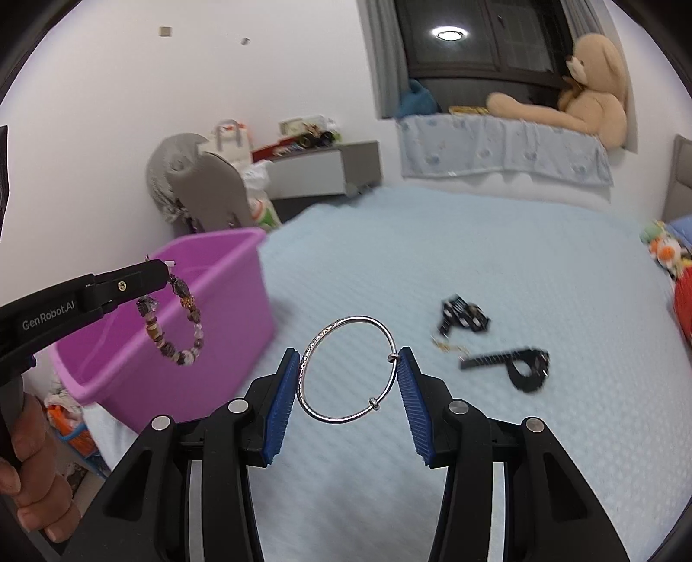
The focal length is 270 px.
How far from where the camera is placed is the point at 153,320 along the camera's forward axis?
13.4 centimetres

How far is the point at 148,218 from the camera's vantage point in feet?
3.646

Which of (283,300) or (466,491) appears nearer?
(466,491)

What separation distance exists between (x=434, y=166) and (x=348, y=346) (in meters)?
1.138

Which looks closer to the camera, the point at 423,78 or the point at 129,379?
the point at 129,379

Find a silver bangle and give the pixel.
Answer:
[310,351]

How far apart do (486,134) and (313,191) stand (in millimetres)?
872

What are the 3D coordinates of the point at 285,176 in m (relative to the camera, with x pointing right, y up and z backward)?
(-0.278, 0.534, -1.088)

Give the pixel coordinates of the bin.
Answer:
(243, 236)

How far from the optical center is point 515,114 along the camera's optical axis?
2.885 ft

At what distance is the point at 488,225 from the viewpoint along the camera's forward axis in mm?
762

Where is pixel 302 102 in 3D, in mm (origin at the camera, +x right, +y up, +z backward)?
(-264, 1121, -1228)

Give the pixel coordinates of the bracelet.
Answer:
[174,338]

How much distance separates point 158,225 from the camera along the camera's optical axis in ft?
3.888

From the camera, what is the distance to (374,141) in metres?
1.205

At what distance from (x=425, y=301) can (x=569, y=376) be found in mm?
299

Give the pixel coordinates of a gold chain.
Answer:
[451,347]

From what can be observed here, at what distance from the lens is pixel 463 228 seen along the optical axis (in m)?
0.762

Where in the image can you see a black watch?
(526,368)

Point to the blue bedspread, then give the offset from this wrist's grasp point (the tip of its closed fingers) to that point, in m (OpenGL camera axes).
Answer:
[520,260], offset (0.433, 0.125, -0.435)

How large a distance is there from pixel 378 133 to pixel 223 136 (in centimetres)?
77.2

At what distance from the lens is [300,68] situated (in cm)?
109.5

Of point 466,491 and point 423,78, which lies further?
point 423,78
